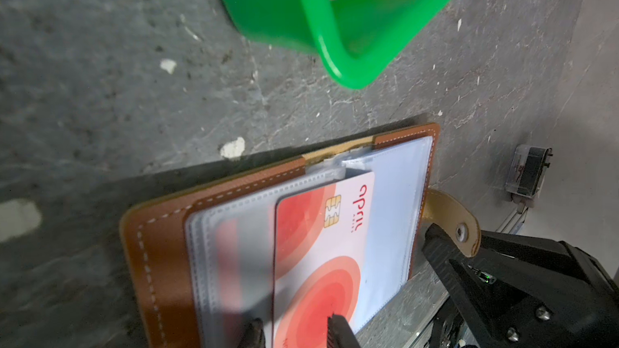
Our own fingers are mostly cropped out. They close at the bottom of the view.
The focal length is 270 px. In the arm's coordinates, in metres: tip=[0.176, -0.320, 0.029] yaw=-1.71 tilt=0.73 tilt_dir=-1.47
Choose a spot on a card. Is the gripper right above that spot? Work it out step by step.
Card: pixel (320, 283)
Spot straight below the gripper: (278, 322)
Gap right in the image ≈ 0.022 m
Gap up in the image ≈ 0.005 m
Image right, in the arm's axes = (cos(yaw), sin(yaw)) = (cos(-1.71), sin(-1.71)) = (-0.139, -0.990)
Image up, in the arm's axes = (-sin(yaw), cos(yaw)) = (0.990, -0.139)
Move = gap right * image right + gap up * image up = 0.022 * (-0.139, -0.990) + 0.005 * (0.990, -0.139) = (0.002, -0.022) m
Goal = tip + move = (0.176, -0.320) + (0.002, -0.022) = (0.178, -0.342) m
Length of the move = sqrt(0.002^2 + (-0.022)^2) = 0.022 m
Lined up (within 0.02 m)? 0.022 >= 0.02, so no
